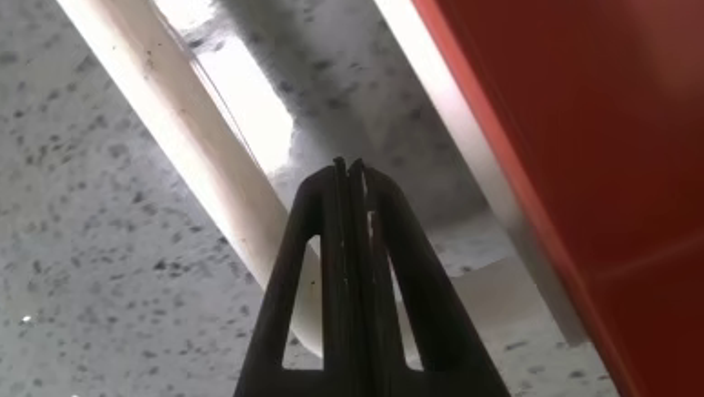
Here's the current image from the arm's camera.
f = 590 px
Looking through the camera, the spot at column 110, row 297 is about eighteen centimetres away.
The range from the camera to the spot at column 644, row 321 is fourteen centimetres.
The z-distance from the camera to the spot at column 182, row 124 is eleven centimetres.
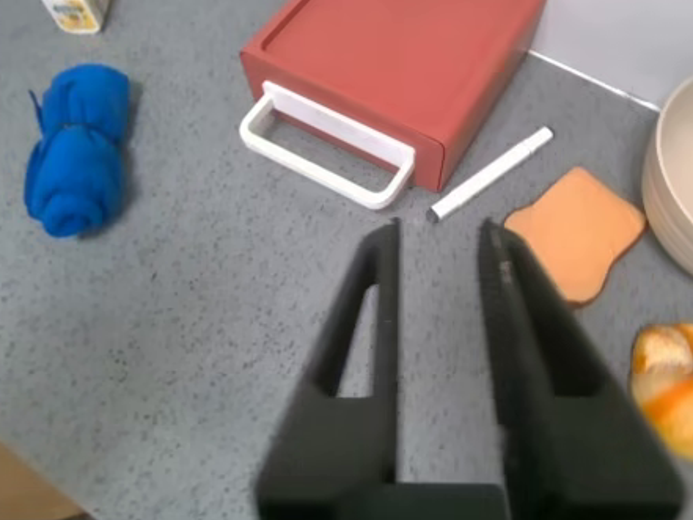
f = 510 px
Looking through the camera, the spot at column 120, row 440 is about thirty-nine centimetres away.
The range from the camera to the spot at column 605, row 238 is forty centimetres.
The z-distance from the camera to the spot at column 233, row 82 is fifty-three centimetres.
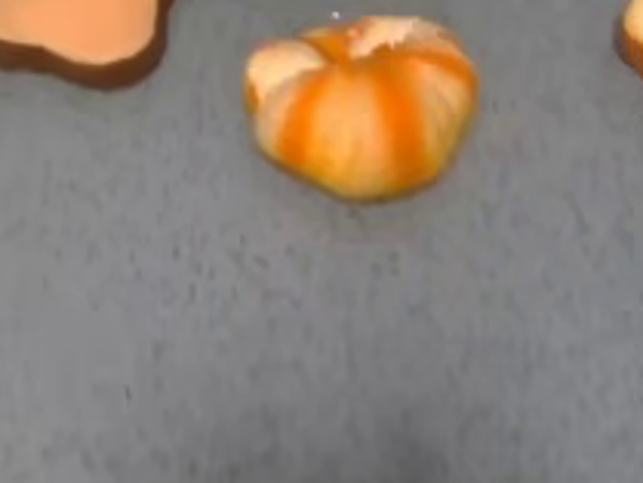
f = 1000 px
Looking through the camera, the spot at column 512, row 198 is about forty-six centimetres away.
The range from the camera to the spot at column 201, row 179 is forty-five centimetres.
The z-distance from the camera to the spot at column 170, row 398 is thirty-nine centimetres.
